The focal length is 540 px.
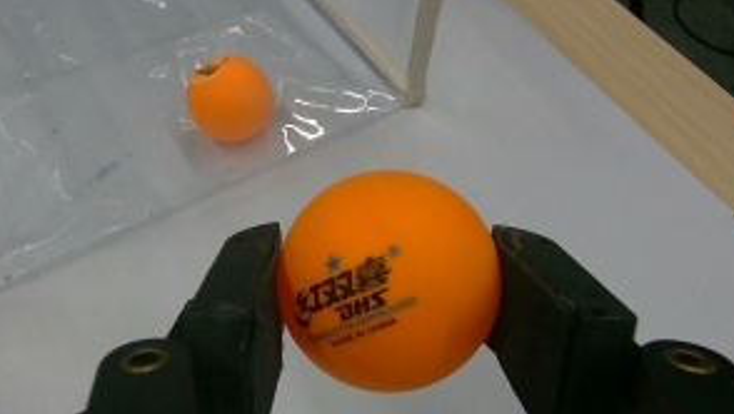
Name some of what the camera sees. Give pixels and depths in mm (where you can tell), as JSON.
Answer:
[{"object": "orange ball", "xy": [388, 278], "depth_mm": 68}, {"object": "clear bag", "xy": [66, 88]}]

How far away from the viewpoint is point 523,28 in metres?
0.34

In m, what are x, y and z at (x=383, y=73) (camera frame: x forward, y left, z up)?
(0.300, -0.008, 0.072)

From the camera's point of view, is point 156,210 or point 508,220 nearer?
point 156,210

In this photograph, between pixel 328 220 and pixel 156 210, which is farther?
pixel 156 210

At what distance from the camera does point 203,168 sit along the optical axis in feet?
0.85

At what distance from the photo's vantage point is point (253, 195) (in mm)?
254

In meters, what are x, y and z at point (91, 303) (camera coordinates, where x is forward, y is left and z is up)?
(0.217, 0.114, -0.040)

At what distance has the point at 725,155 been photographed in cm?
32.9

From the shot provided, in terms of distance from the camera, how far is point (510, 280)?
0.271ft

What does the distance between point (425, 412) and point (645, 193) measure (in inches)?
6.43

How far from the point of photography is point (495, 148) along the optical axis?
28.6 centimetres

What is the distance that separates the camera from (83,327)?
21.2cm

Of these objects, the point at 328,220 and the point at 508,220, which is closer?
the point at 328,220

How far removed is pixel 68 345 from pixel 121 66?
0.15 metres

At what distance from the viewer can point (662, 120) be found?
340 mm

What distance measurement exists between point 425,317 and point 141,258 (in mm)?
193

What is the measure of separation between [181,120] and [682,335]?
255mm
